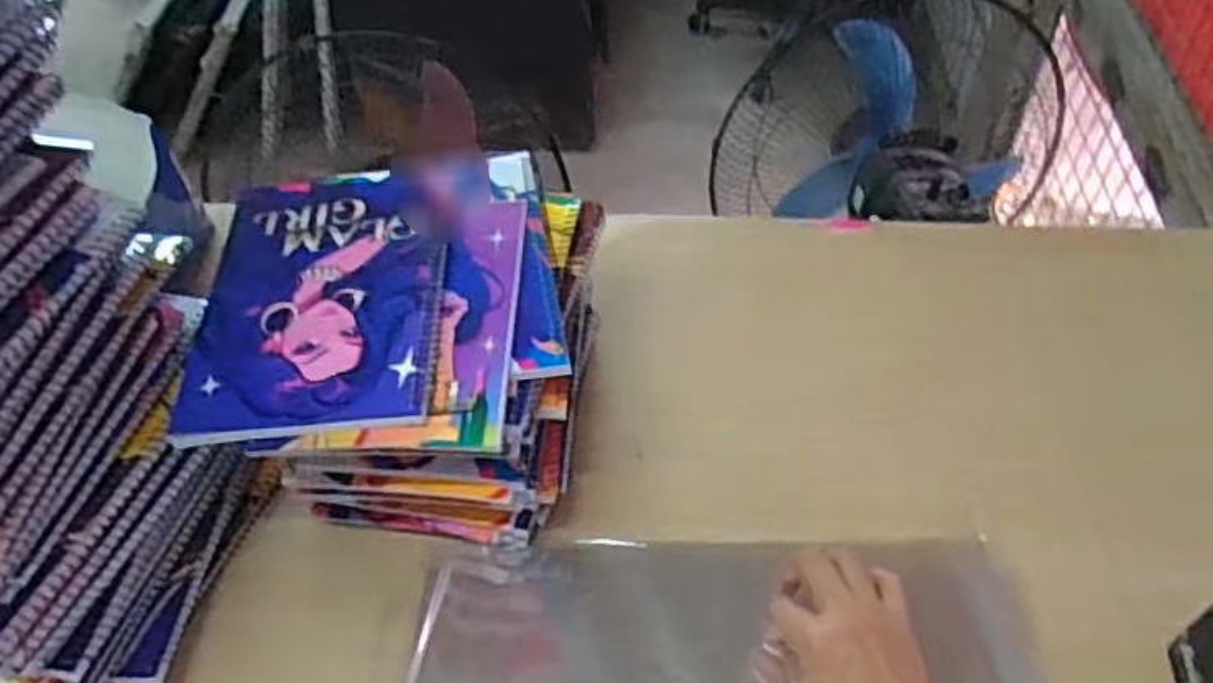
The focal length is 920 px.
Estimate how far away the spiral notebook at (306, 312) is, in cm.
57.2
